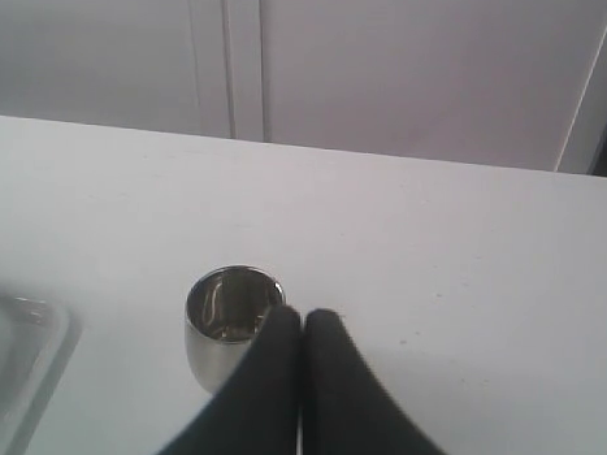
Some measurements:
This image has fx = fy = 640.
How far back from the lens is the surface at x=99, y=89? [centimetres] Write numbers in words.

one hundred twenty-six centimetres

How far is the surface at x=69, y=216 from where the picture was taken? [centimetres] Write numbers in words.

sixty-three centimetres

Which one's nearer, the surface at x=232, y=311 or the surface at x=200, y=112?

the surface at x=232, y=311

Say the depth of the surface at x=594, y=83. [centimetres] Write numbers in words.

one hundred six centimetres

